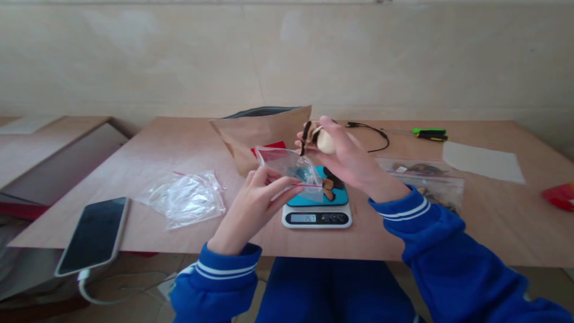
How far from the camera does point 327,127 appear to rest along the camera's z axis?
0.683 feet

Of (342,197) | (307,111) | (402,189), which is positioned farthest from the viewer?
(342,197)

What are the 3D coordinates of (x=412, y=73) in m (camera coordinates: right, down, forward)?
(0.332, -0.309, 0.464)

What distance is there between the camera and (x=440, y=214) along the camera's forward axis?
0.677 feet

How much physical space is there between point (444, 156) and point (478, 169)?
0.273ft

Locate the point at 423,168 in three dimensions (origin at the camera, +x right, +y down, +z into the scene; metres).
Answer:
(0.301, 0.020, 0.398)

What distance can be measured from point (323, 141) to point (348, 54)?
16.23 inches

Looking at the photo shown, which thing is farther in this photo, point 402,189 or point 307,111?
point 307,111

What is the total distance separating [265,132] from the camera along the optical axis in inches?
13.27

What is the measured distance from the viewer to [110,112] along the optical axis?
72.7cm

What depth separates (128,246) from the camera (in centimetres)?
38.5

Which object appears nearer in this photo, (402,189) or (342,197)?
(402,189)

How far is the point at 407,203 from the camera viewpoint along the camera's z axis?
0.684 feet

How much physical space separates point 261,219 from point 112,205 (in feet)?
1.247

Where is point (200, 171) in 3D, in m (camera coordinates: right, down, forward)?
(-0.216, 0.033, 0.509)

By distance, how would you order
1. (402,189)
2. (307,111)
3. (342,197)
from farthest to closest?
(342,197), (307,111), (402,189)

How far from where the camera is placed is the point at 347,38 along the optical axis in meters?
0.427

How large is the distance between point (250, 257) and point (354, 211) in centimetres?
23.0

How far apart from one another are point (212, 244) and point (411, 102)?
0.638 metres

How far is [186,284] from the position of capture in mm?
237

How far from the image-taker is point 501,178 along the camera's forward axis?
16.31 inches

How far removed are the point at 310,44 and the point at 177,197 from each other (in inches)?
22.33
